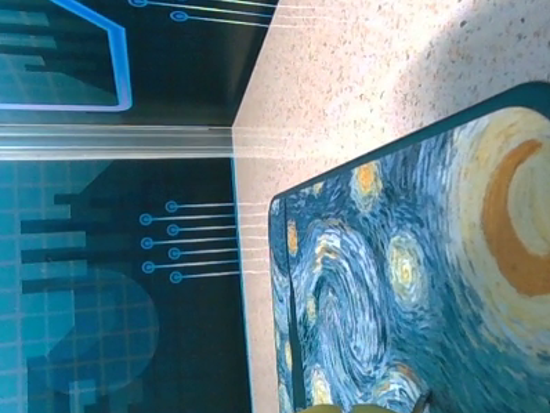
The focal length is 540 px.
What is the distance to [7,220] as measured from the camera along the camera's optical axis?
815mm

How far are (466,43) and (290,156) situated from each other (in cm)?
28.6

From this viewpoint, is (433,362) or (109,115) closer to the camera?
(433,362)

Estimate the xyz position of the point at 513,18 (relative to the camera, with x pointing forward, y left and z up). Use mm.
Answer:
(180, -82, 65)

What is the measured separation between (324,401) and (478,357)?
8.9 cm

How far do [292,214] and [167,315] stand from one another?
683 millimetres

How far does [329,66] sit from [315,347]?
0.251 meters

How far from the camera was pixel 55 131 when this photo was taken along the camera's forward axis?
0.824 meters

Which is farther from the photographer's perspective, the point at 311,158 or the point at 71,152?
the point at 71,152

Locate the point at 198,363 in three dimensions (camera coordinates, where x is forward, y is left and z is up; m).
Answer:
(0.823, 0.114, -0.238)

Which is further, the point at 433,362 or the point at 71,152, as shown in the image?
the point at 71,152

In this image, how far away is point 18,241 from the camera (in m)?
0.812

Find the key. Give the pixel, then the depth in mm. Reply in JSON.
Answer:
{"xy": [420, 408], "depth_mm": 101}

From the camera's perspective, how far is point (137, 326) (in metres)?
0.818

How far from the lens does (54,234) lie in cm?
82.3

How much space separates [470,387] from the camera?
84 mm

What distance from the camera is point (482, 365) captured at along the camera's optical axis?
0.080 metres

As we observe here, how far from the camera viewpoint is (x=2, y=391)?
2.511 feet

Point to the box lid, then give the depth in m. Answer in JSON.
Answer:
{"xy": [451, 296], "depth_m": 0.090}
